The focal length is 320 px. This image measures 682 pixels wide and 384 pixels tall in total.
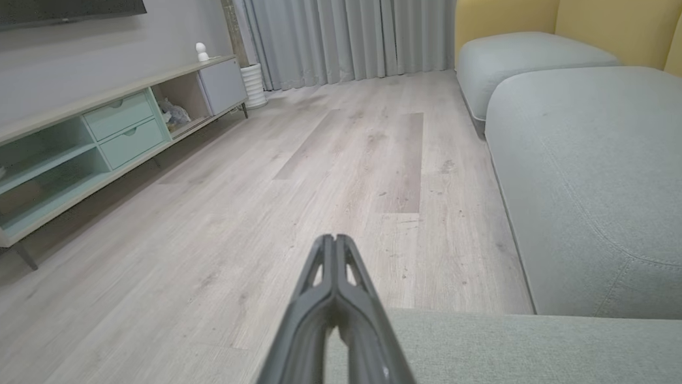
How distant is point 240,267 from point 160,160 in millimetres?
1510

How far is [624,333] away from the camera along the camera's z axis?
290mm

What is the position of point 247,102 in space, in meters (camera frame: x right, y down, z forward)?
(-0.862, -0.813, 2.974)

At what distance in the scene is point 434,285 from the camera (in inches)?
33.78

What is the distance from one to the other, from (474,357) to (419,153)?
1385 mm

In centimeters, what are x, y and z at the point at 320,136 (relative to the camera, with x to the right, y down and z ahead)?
(-13.2, -34.4, 204.2)

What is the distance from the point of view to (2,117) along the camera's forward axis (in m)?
1.378

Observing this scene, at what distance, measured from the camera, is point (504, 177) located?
0.958 meters

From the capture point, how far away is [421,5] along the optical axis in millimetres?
3026

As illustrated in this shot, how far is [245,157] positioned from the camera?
6.402ft

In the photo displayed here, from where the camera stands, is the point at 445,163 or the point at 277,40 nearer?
the point at 445,163

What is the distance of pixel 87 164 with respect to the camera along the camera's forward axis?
5.117ft

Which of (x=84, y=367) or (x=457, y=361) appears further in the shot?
(x=84, y=367)

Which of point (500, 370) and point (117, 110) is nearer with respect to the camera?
point (500, 370)

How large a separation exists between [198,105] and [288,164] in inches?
39.79

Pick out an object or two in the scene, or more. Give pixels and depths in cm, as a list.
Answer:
- pale wood-plank floor (241,230): 123.5 cm

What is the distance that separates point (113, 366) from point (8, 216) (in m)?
1.049

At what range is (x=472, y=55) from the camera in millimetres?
1905
